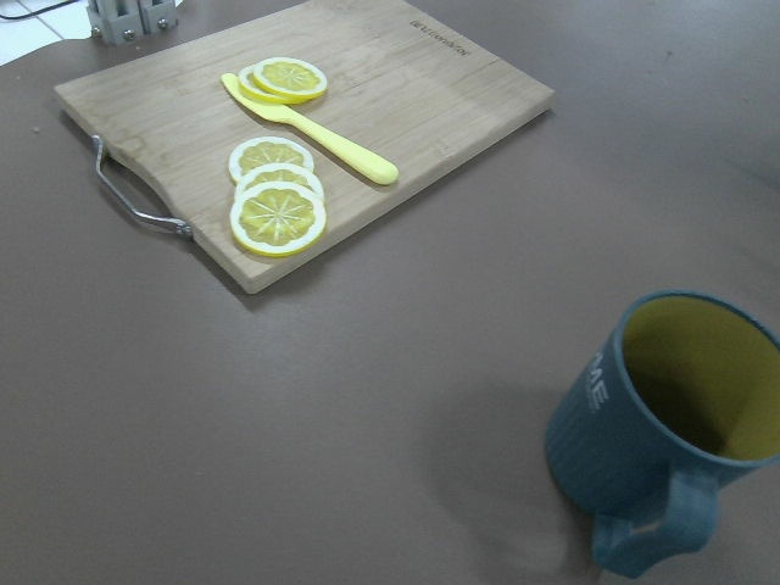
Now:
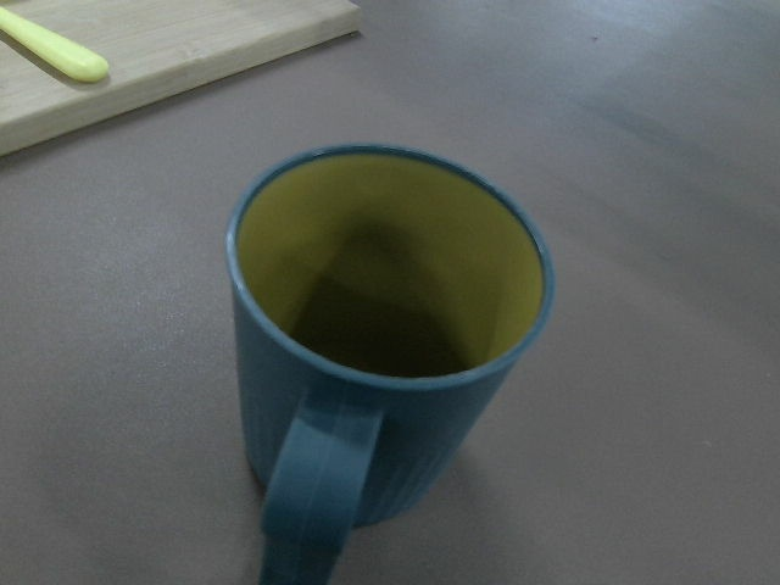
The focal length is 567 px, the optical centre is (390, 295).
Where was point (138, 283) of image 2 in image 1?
[451, 346]
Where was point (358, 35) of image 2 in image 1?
[551, 113]
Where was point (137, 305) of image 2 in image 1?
[454, 363]
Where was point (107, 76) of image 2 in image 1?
[397, 178]
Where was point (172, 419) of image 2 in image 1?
[499, 447]
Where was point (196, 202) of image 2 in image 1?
[471, 280]
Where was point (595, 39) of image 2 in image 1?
[750, 100]
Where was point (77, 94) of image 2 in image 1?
[380, 195]
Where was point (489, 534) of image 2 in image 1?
[716, 537]
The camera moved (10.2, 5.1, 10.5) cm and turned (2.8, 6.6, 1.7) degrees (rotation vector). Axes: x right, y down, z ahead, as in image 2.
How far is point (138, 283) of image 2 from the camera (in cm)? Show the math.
In image 1: (451, 346)
Lens distortion: small
With the camera's turn undone = (451, 346) rotated by (-2.8, -6.6, -1.7) degrees = (387, 373)
Shift in x = 387 - 138 = 249 px
Pixels from centre = 387 - 390 = -3 px
Depth = (focal length * move right - pixels from centre * move ahead) / shift = (567 * 10.2 - (-3) * 10.5) / 249 = (5783.4 - (-31.5)) / 249 = 5814.9 / 249 = 23.4 cm
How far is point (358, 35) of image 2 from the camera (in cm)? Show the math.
In image 1: (551, 113)
Lens distortion: small
With the camera's turn undone = (551, 113) rotated by (-2.8, -6.6, -1.7) degrees = (476, 144)
Shift in x = 476 - 358 = 118 px
Pixels from centre = 476 - 390 = 86 px
Depth = (focal length * move right - pixels from centre * move ahead) / shift = (567 * 10.2 - 86 * 10.5) / 118 = (5783.4 - 903) / 118 = 4880.4 / 118 = 41.4 cm
